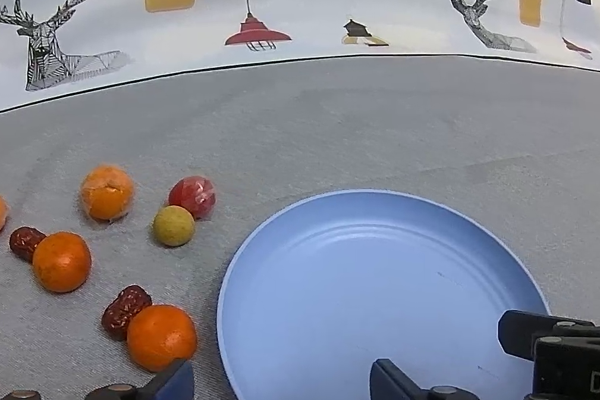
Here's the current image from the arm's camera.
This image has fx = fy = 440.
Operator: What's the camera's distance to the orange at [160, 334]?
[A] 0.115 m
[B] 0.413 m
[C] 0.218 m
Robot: [C] 0.218 m
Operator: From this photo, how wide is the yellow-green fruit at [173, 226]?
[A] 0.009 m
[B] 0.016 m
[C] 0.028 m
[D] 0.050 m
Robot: [C] 0.028 m
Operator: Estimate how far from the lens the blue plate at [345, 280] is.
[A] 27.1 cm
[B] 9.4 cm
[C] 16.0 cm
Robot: [A] 27.1 cm
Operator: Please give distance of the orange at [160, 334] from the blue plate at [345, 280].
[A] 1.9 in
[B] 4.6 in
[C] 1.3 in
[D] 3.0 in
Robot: [B] 4.6 in
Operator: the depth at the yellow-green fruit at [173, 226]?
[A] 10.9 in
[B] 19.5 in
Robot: [A] 10.9 in
